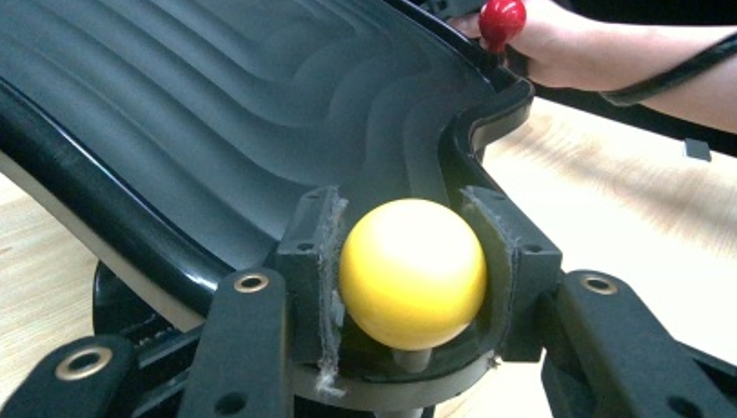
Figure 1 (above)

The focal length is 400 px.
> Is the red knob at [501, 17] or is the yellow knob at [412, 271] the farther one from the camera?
red knob
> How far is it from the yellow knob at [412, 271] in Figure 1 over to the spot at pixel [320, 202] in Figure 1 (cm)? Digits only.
2.9
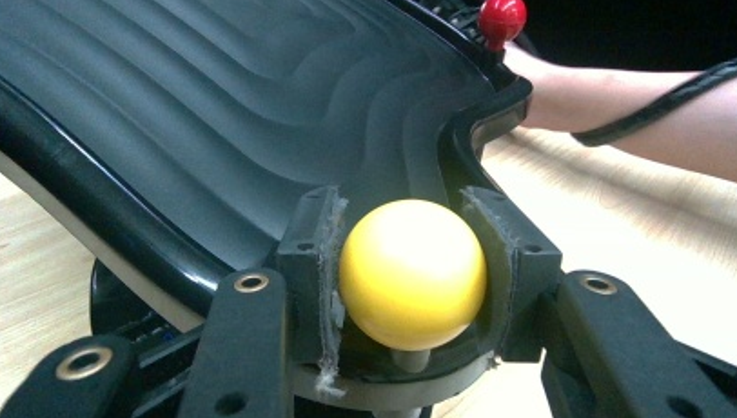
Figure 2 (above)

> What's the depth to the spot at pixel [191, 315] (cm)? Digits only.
9.2
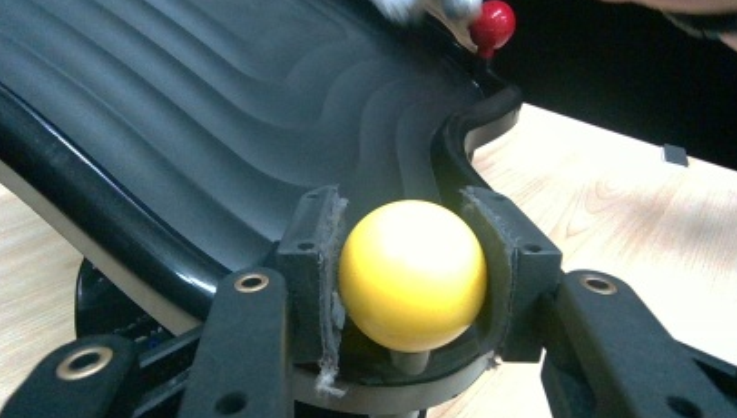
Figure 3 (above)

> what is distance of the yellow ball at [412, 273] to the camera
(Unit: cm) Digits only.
8.0
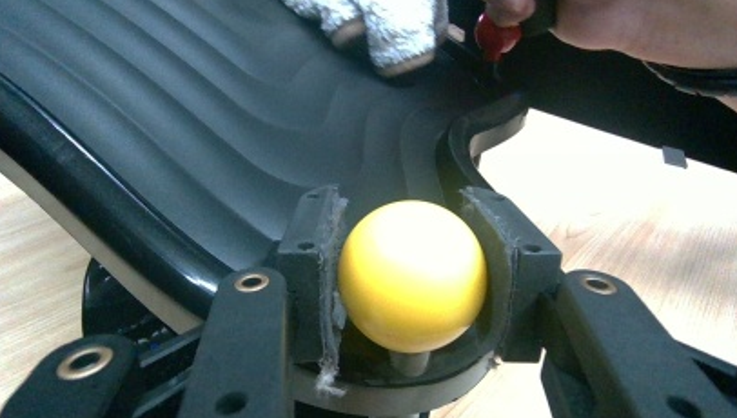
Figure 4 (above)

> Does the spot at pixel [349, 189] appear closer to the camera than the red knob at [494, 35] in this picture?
Yes
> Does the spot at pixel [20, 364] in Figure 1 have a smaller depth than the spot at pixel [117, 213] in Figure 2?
No
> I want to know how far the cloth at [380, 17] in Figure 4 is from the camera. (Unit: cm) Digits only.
21.9
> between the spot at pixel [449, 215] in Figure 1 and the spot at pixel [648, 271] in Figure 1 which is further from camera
spot at pixel [648, 271] in Figure 1
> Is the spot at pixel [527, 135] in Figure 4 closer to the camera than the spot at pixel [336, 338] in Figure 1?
No
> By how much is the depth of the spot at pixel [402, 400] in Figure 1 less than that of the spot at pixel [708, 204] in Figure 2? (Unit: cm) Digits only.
24.8
